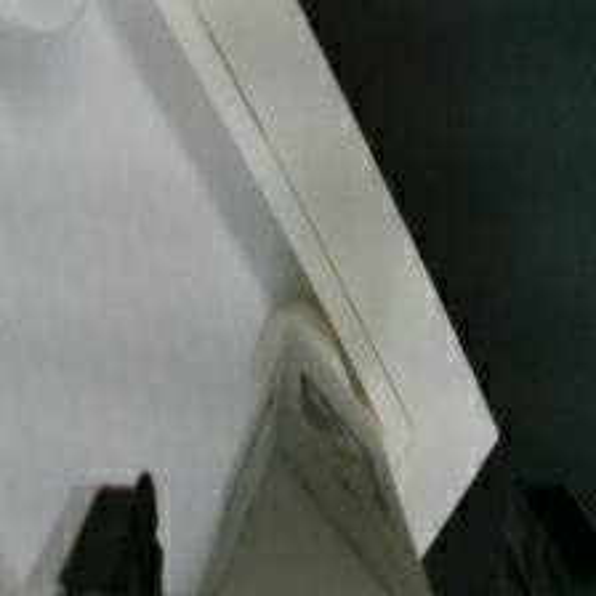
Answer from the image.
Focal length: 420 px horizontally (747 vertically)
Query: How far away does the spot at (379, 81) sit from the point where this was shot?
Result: 0.146 metres
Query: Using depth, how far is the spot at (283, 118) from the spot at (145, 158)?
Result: 0.052 metres
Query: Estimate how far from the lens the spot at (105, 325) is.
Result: 0.146 metres
